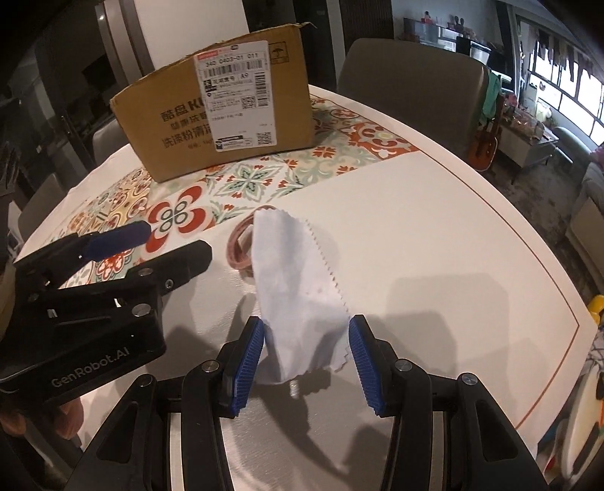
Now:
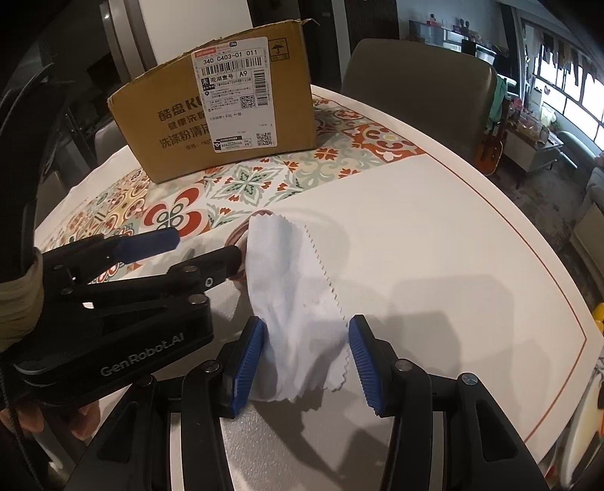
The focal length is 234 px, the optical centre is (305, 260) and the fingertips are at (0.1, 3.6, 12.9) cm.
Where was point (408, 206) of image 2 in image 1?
[403, 201]
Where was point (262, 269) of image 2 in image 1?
[268, 260]
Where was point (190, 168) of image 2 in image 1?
[192, 167]
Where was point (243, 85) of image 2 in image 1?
[244, 86]
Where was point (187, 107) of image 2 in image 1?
[189, 108]
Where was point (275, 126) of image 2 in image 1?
[274, 126]
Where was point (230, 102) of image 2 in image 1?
[231, 103]
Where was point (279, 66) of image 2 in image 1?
[279, 68]
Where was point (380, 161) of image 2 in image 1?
[375, 159]
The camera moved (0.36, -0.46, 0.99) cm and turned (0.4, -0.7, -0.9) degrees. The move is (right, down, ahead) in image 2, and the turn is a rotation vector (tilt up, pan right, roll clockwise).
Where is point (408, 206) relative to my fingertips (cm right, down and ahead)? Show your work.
Match in image 1: (403, 201)
Lens distortion: small
With the camera's turn undone = (403, 201) rotated by (-0.4, 0.7, 0.9) degrees = (407, 204)
Disparity in y = 204 − 206 = -2 px, too small to triangulate
Depth by eye ≈ 17.4 cm
Right of the camera ≈ 8.4 cm
Down from the camera ≈ -4.4 cm
From the fingertips = (right, down, depth) − fingertips = (8.4, -4.4, 17.4) − (0.1, 3.6, 12.9) = (8.3, -8.0, 4.5) cm
If I closed now, would that point be between the fingertips? no
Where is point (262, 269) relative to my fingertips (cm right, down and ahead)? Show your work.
Match in image 1: (268, 260)
Lens distortion: small
With the camera's turn undone = (268, 260) rotated by (-0.4, 0.7, 0.9) degrees = (271, 261)
Disparity in x = 271 − 262 = 9 px, too small to triangulate
Depth by eye ≈ 13.5 cm
Right of the camera = (x − centre x) × depth ÷ focal length = (262 − 305) × 13.5 ÷ 234 = -2.5 cm
Down from the camera = (y − centre y) × depth ÷ focal length = (269 − 260) × 13.5 ÷ 234 = 0.5 cm
From the fingertips = (right, down, depth) − fingertips = (-2.5, 0.5, 13.5) − (0.1, 3.6, 12.9) = (-2.6, -3.1, 0.6) cm
If I closed now, would that point be between the fingertips? no
